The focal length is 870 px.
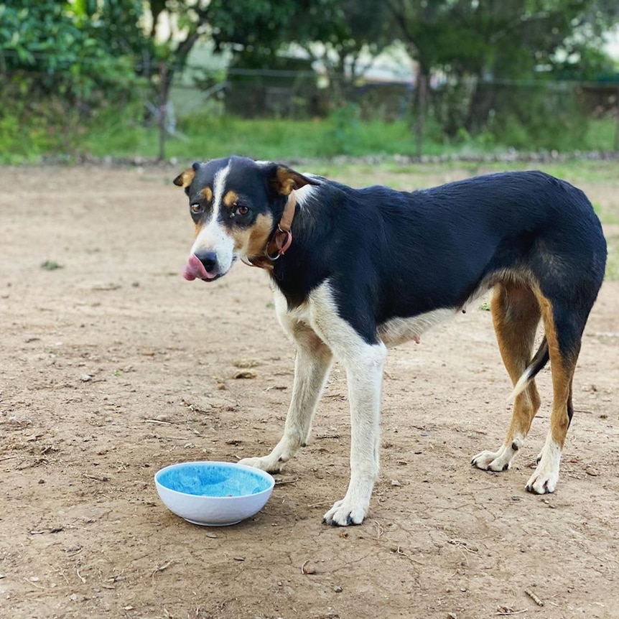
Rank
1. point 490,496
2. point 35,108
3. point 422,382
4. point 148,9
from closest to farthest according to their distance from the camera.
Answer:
1. point 490,496
2. point 422,382
3. point 35,108
4. point 148,9

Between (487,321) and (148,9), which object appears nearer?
(487,321)

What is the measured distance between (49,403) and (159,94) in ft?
48.3

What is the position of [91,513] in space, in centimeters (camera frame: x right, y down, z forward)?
(-91, 85, 365)

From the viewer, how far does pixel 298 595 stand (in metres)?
3.10

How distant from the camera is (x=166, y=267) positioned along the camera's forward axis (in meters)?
8.52

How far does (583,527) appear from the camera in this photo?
3758 millimetres

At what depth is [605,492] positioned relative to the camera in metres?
4.14

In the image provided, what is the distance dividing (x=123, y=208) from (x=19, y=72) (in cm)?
585

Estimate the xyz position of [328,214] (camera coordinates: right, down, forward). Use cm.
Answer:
(8, -42, 383)

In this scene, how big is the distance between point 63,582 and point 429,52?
21939 millimetres

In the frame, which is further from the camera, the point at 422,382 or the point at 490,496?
the point at 422,382

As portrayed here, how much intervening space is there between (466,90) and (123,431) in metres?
19.6

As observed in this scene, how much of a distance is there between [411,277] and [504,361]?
0.94 m

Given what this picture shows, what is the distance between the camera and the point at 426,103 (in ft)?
72.2

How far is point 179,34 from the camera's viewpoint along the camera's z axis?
73.9ft

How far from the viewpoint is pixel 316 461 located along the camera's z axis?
4.42 m

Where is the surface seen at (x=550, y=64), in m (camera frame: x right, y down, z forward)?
(6.96, -7.06, 25.16)

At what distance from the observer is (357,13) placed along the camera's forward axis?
27.8m

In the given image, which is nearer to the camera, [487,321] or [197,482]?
[197,482]

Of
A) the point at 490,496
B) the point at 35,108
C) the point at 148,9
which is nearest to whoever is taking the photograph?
the point at 490,496

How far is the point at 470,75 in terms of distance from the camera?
2328 cm

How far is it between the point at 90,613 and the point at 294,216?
5.87ft
